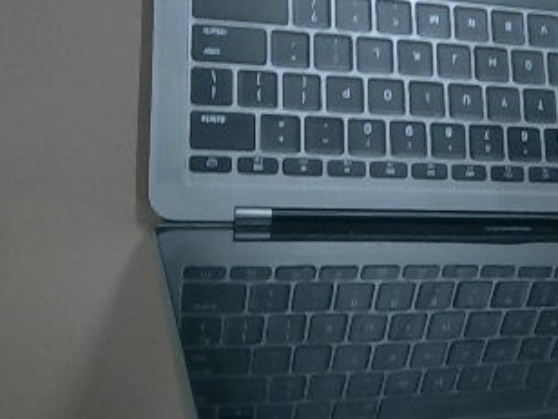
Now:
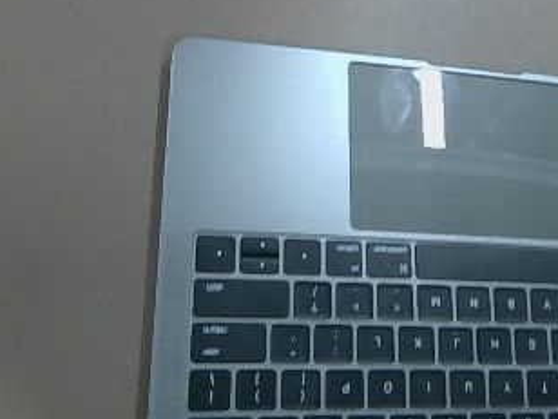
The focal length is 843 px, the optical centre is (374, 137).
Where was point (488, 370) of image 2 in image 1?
[485, 86]
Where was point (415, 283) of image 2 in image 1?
[414, 1]
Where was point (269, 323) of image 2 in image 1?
[268, 29]
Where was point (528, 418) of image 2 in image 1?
[524, 131]
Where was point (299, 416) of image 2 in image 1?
[301, 116]
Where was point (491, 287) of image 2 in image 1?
[489, 9]
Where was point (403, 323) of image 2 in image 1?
[401, 37]
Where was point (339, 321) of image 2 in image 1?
[338, 32]
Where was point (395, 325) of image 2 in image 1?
[394, 38]
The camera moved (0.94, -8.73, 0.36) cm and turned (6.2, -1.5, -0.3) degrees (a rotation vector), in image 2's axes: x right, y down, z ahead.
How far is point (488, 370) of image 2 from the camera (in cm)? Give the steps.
In image 1: (485, 86)
Lens distortion: small
Corrected for the turn = (485, 86) rotated by (-6.2, 1.5, 0.3) degrees = (508, 178)
Shift in y = 178 - 370 = -192 px
Pixels from centre = 178 - 137 = 41 px
Depth = (focal length * move down - pixels from centre * move ahead) / shift = (843 * (-8.73) - 41 * 0.36) / (-192) = (-7359.39 - 14.76) / (-192) = -7374.15 / (-192) = 38.4 cm
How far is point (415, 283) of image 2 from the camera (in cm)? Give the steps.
In image 1: (414, 1)
Lens distortion: small
Corrected for the turn = (414, 1) rotated by (-6.2, 1.5, 0.3) degrees = (436, 93)
Shift in y = 93 - 283 = -190 px
Pixels from centre = 93 - 137 = -44 px
Depth = (focal length * move down - pixels from centre * move ahead) / shift = (843 * (-8.73) - (-44) * 0.36) / (-190) = (-7359.39 - (-15.84)) / (-190) = -7343.55 / (-190) = 38.7 cm
